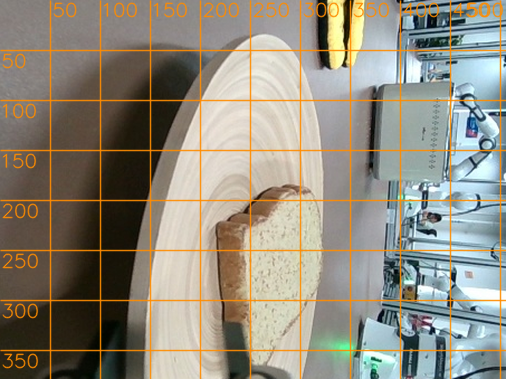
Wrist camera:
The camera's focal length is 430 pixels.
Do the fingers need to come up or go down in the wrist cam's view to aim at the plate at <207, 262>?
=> Up
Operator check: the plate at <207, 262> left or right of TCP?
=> Right
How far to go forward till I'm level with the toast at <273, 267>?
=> 15 cm
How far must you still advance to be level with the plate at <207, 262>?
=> 11 cm
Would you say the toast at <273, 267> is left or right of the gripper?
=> Right
